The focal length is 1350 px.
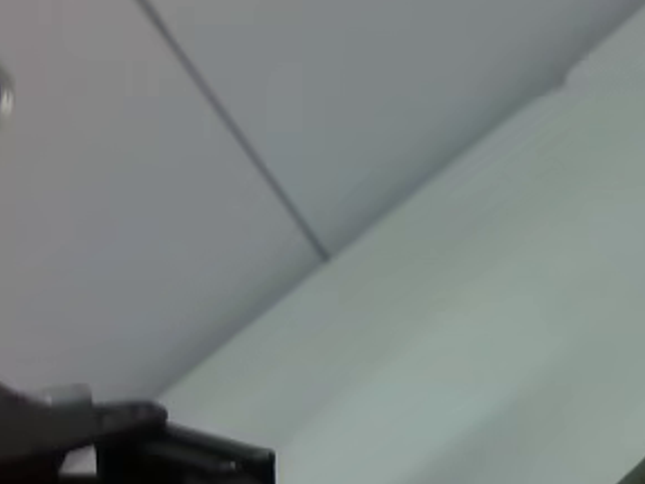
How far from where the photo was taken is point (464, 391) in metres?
0.616

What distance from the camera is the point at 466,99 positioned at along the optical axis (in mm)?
991

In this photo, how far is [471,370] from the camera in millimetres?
628

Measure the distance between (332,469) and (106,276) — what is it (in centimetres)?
32.6

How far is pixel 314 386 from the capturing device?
0.742m

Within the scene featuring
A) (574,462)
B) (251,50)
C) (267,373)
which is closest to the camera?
(574,462)

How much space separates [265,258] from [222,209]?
4.5 centimetres

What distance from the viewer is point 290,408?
29.09 inches

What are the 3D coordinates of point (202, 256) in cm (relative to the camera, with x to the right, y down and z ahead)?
(-8.0, 1.0, 93.1)

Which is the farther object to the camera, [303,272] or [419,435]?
[303,272]

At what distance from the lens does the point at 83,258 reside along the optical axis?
90.4 centimetres

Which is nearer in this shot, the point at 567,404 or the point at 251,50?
the point at 567,404

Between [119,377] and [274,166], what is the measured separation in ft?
0.578

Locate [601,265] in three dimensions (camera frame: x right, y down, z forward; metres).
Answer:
(0.133, 0.011, 0.642)

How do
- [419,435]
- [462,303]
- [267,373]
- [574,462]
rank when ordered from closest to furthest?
1. [574,462]
2. [419,435]
3. [462,303]
4. [267,373]

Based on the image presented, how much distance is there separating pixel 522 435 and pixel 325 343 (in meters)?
0.267

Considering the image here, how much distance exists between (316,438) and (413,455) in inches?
3.81

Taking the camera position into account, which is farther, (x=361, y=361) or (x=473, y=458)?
(x=361, y=361)

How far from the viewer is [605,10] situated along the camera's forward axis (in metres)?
1.023

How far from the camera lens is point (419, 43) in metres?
0.974

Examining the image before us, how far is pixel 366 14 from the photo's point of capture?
0.957 metres

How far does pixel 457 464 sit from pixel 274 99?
0.437 meters

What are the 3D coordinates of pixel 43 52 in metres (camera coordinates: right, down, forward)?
(-0.171, -0.116, 0.884)
